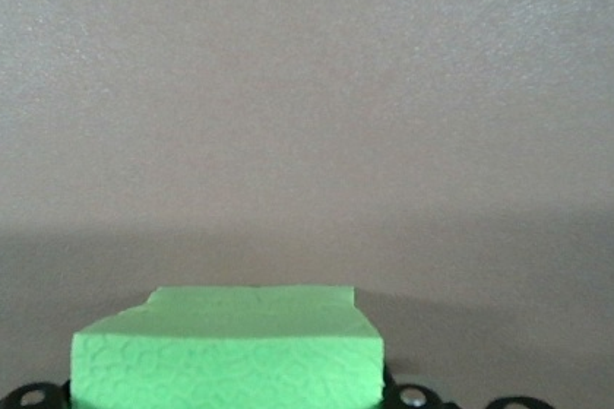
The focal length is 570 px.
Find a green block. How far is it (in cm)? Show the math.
Pixel: (209, 387)
Opposite edges: (72, 388), (380, 388)
Size in pixels = 380 - 72 = 308 px
Real size: about 6.0 cm
Distance = focal length * real size / size in pixels = 570 * 6.0 / 308 = 11.1 cm
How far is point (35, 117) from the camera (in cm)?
16.6
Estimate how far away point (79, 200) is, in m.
0.165
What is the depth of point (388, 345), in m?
0.162
